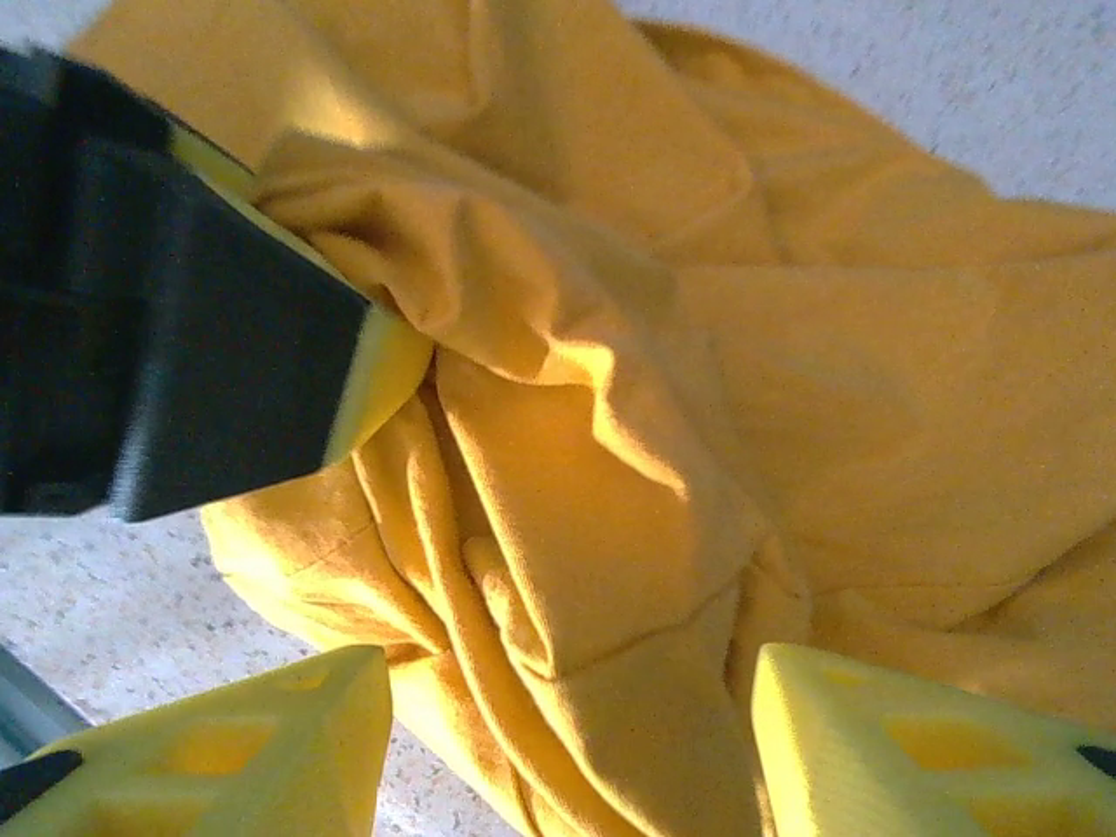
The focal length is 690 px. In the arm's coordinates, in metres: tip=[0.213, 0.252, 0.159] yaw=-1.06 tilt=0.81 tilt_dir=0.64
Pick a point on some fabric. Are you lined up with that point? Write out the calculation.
Fabric: pixel (769, 382)
Spot straight below the gripper: (596, 675)
Gap right in the image ≈ 0.051 m
Gap up in the image ≈ 0.088 m
Image right, in the arm's axes = (cos(yaw), sin(yaw)) = (cos(-1.06), sin(-1.06)) = (0.489, -0.872)
Image up, in the arm's axes = (-sin(yaw), cos(yaw)) = (0.872, 0.489)
Move = gap right × image right + gap up × image up = 0.051 × (0.489, -0.872) + 0.088 × (0.872, 0.489) = (0.102, -0.001) m
Goal = tip + move = (0.213, 0.252) + (0.102, -0.001) = (0.315, 0.251) m
Distance to move = √(0.102² + (-0.001)²) = 0.102 m
Lined up (within 0.02 m)? 0.102 ≥ 0.02, so no
